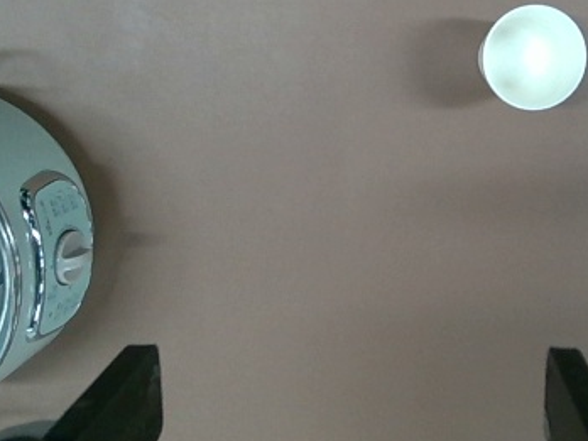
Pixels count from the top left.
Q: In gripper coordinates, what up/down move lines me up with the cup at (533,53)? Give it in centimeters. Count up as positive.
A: 9.6
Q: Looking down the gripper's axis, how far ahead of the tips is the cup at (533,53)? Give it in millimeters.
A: 359
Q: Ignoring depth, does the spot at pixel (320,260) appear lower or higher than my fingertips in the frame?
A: higher
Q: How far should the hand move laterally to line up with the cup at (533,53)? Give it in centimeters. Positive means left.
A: -11.9
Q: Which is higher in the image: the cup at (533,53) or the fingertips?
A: the cup at (533,53)
